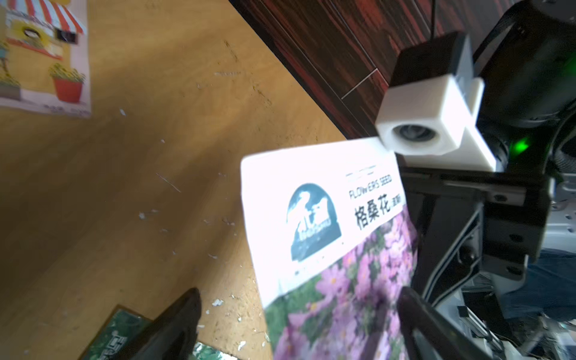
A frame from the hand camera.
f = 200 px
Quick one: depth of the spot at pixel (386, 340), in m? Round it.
Roughly 0.09 m from the viewpoint.
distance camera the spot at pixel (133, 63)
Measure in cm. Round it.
Looks like 25 cm.
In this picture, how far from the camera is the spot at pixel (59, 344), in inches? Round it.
It's 6 in away.
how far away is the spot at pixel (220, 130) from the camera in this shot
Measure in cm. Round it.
Looks like 30 cm.
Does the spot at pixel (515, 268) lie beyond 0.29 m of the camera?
no
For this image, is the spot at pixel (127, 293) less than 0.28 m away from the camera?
yes
